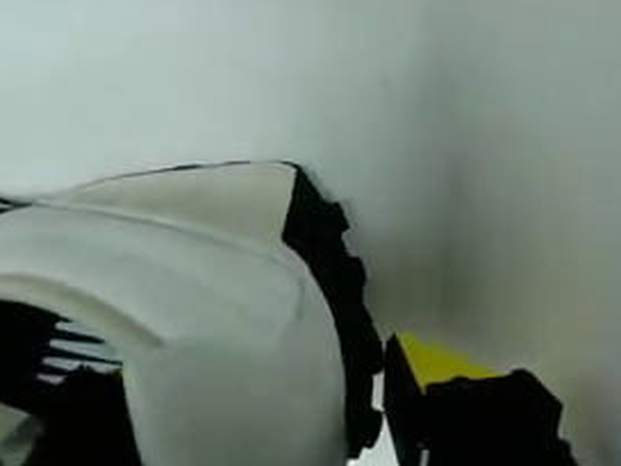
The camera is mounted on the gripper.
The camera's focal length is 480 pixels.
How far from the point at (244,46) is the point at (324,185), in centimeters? 5.1
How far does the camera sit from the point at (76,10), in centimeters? 13.9
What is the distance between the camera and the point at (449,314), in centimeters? 15.5
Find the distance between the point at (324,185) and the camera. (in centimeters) 15.1
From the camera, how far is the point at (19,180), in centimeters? 15.6
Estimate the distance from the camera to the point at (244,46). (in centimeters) 14.1
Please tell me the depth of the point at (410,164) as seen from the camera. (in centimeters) 14.7
